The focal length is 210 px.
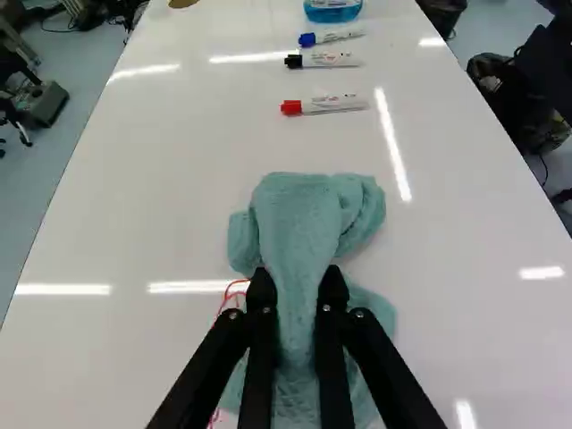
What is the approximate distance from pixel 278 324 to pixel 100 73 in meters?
2.698

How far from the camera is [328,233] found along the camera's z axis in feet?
0.487

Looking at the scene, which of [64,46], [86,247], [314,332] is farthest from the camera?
[64,46]

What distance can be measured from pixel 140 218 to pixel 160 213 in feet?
0.076

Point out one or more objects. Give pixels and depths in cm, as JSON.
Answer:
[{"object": "blue-capped marker", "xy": [340, 37], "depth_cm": 37.2}, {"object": "black-capped marker", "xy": [332, 60], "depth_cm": 33.5}, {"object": "red-capped marker", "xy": [335, 102], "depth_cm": 29.1}]

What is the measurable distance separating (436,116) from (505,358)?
28.4cm

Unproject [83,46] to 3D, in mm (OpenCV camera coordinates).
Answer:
(-2114, -1770, 2022)

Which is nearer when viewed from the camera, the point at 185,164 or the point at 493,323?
the point at 493,323

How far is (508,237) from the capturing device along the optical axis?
8.43 inches

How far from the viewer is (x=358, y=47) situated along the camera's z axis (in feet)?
1.189

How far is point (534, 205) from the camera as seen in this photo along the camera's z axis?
227 mm

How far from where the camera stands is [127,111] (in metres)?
0.329

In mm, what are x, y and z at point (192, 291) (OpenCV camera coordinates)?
(-100, 67, 210)

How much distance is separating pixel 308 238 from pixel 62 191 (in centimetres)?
34.3

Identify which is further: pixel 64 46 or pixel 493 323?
pixel 64 46

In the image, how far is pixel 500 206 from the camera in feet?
0.751

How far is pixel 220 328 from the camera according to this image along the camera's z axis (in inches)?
4.57

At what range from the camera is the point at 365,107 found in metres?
0.302
